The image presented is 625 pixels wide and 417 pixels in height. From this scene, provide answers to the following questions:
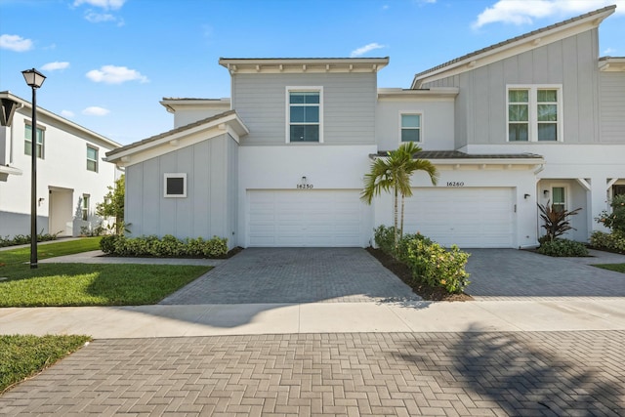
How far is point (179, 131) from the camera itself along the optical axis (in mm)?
11023

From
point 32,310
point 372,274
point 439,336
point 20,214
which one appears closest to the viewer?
point 439,336

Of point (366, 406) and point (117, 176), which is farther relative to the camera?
point (117, 176)

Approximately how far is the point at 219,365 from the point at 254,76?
11953 millimetres

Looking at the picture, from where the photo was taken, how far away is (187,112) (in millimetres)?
15273

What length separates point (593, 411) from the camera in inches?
108

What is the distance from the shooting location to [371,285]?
7188 mm

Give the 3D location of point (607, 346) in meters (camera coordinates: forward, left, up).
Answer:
(4.06, -3.65, -1.70)

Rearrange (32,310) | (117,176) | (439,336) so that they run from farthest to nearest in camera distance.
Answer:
(117,176)
(32,310)
(439,336)

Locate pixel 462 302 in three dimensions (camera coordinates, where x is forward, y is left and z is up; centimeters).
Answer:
(599, -274, -171)

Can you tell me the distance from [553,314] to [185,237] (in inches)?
403

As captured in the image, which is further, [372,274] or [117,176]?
[117,176]

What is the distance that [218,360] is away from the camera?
3.71 m

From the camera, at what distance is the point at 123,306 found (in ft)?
18.9

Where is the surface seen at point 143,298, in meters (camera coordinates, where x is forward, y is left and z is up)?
(6.03, 3.11, -1.65)

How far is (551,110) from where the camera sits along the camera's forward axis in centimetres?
1331

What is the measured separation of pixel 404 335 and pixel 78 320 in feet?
15.9

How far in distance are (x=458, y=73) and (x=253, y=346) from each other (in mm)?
13789

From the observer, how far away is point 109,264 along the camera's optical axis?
9.12 metres

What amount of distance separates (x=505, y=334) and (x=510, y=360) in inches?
34.5

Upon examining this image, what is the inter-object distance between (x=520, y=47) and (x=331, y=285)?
12.8 m

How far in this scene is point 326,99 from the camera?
13156mm

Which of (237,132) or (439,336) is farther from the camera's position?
(237,132)
